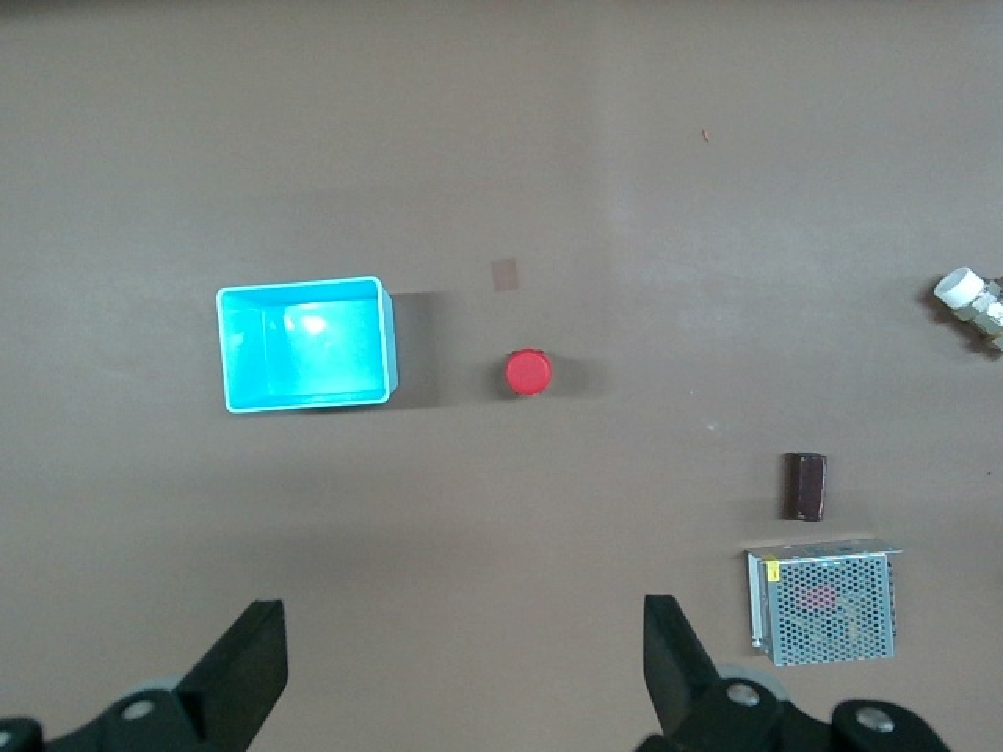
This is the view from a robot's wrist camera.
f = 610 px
Input: I'm about to grab the red cap. How wide is it? In cm, please. Roughly is fine.
Output: 4 centimeters
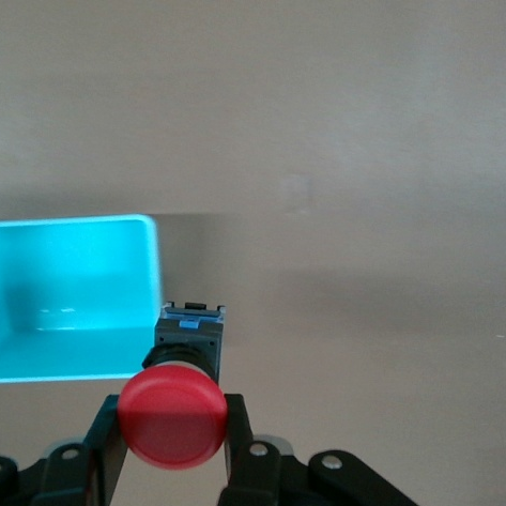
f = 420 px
Input: I'm about to grab the red button. How wide is it?
1: 10 centimeters 2: 6 centimeters 3: 2 centimeters 4: 4 centimeters
Output: 4
